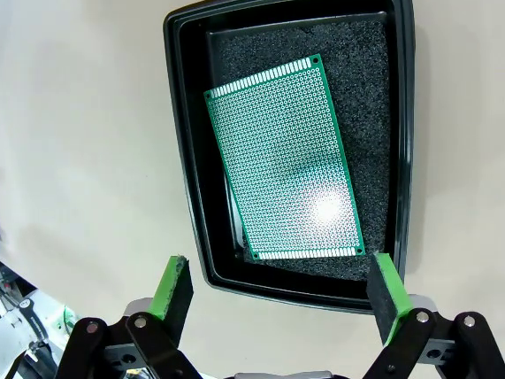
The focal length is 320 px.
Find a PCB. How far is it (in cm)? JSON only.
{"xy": [283, 159], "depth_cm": 19.1}
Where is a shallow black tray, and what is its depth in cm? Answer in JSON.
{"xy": [180, 114], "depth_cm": 18.8}
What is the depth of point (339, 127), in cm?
17.4
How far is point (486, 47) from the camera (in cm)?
13.3
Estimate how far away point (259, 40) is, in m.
0.18
